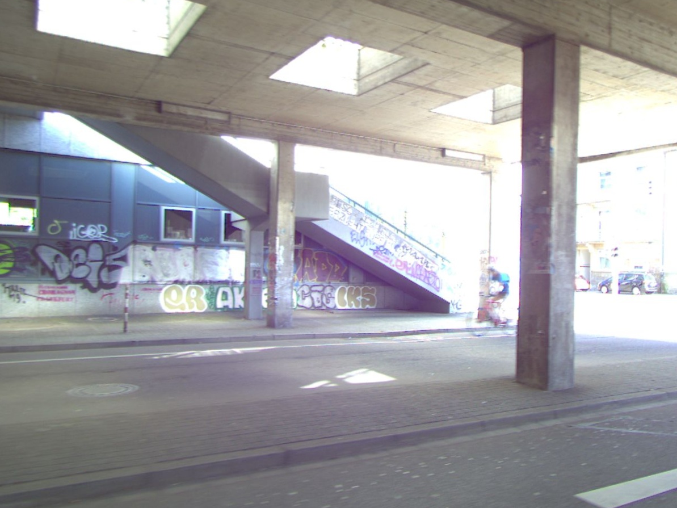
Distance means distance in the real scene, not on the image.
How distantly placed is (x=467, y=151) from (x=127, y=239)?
10.1 meters

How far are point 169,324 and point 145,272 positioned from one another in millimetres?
3693

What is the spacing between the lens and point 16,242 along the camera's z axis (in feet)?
46.5

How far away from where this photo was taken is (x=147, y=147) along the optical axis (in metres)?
13.5

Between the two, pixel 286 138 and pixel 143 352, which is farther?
pixel 286 138

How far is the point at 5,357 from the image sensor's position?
341 inches

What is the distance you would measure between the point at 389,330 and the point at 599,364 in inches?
258

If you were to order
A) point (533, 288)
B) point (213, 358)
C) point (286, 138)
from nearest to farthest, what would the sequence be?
point (533, 288) → point (213, 358) → point (286, 138)

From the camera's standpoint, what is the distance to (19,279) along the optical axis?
14.2 m

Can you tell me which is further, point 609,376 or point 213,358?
point 213,358

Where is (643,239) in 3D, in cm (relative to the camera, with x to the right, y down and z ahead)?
(2529, -111, 4613)

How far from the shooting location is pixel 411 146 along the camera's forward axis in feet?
51.6

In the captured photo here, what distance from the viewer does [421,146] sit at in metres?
15.9

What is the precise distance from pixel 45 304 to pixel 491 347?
11.2 meters

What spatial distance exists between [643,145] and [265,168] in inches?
398

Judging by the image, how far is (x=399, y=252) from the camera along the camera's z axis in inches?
696

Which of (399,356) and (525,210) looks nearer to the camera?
(525,210)

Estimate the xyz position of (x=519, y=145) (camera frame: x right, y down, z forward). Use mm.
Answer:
(2226, -1275, 6868)

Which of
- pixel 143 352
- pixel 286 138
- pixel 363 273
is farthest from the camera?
pixel 363 273

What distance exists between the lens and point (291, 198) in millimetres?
14525

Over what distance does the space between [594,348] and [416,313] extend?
6.76m

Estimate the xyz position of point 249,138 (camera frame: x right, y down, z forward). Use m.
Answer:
(-2.70, -3.39, 17.19)

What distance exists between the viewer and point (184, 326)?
12.4m
